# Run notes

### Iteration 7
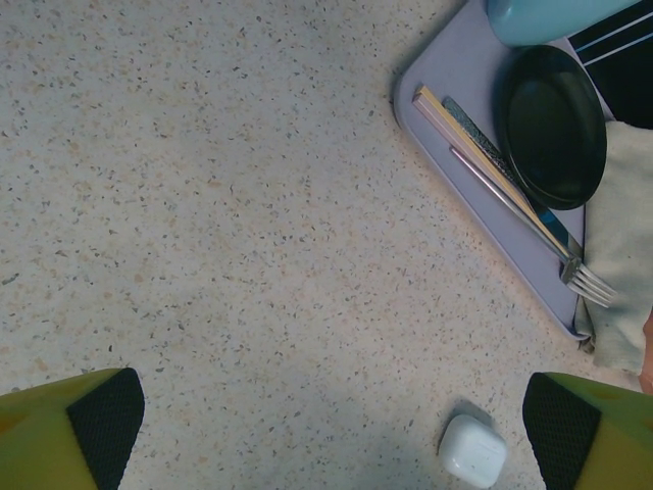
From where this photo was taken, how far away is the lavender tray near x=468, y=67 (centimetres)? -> 33.4
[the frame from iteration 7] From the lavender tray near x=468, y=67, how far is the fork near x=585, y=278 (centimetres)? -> 22.9
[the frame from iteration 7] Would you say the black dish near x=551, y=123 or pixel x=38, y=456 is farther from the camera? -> black dish near x=551, y=123

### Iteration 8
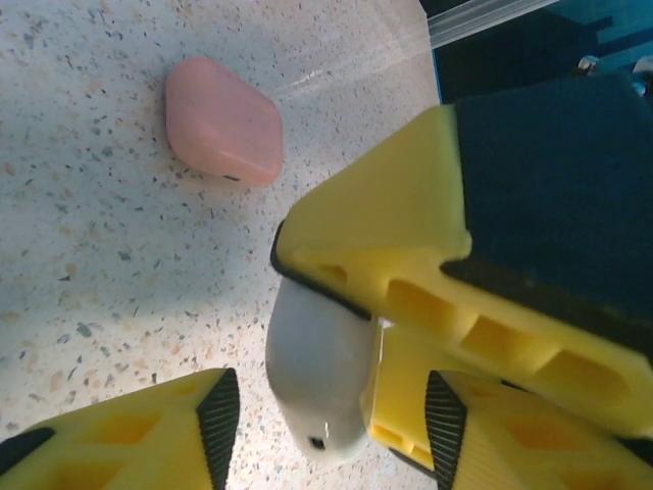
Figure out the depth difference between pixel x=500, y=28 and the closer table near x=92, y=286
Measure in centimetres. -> 54.5
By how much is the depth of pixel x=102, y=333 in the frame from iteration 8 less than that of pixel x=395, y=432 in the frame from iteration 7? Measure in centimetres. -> 17.1
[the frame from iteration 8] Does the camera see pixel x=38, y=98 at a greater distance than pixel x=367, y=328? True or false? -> true
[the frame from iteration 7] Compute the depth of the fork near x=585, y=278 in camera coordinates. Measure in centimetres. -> 38.2
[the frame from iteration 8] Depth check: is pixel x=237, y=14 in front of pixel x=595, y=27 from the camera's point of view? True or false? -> true
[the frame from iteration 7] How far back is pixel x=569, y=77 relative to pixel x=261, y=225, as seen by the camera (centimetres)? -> 11.4
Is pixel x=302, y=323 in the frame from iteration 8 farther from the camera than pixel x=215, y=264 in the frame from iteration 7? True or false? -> false
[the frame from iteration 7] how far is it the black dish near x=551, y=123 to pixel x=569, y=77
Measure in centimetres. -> 4.6
